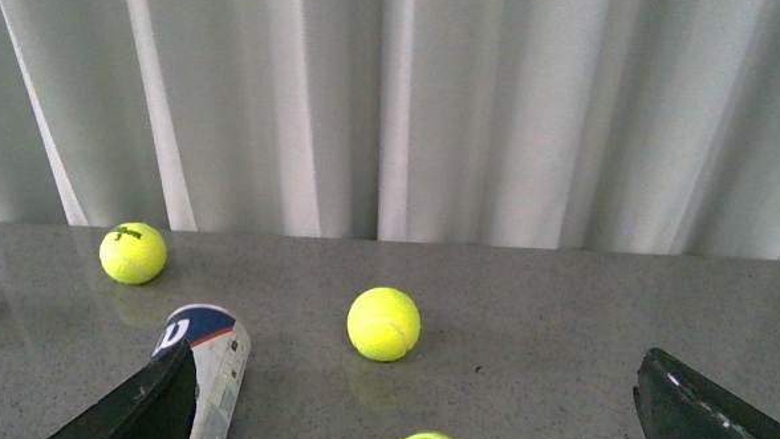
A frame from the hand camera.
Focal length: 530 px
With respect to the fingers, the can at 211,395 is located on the left.
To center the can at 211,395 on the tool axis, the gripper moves 12 centimeters to the left and 22 centimeters down.
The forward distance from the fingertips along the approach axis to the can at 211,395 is 20 centimeters.
